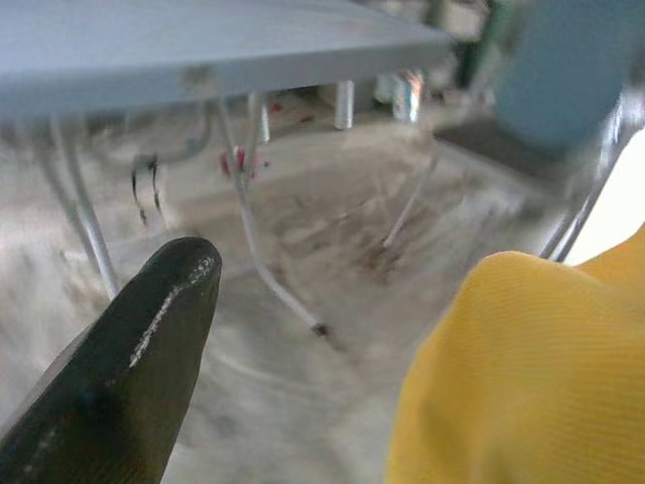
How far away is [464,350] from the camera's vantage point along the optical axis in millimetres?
99

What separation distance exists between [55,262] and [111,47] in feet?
2.85

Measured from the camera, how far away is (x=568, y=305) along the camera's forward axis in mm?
76

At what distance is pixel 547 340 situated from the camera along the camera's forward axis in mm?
77

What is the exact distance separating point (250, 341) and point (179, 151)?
17.88 inches

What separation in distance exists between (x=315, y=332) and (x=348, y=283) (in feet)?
0.58

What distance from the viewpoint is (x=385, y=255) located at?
3.917ft

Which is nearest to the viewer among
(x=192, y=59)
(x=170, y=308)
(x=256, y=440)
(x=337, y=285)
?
(x=170, y=308)

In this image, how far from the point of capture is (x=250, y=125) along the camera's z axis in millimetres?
811

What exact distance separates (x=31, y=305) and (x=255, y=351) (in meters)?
0.56

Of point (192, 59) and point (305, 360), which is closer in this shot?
point (192, 59)

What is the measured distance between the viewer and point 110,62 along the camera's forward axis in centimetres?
40.0

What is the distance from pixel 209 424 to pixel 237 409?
61 mm

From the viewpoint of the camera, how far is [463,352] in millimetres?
99

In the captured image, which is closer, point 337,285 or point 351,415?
point 351,415

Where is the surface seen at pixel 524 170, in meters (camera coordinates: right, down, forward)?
(0.454, -0.158, 0.916)

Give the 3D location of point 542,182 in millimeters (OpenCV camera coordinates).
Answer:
(478, -128, 884)

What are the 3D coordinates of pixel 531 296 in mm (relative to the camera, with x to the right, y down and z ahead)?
(43, 12, 84)

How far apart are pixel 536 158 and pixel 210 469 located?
99.4 centimetres

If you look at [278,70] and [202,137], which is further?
[202,137]

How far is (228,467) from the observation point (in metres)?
0.79

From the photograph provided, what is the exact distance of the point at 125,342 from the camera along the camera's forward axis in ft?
0.20

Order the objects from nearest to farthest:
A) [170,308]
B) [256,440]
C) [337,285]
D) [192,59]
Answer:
[170,308] → [192,59] → [256,440] → [337,285]
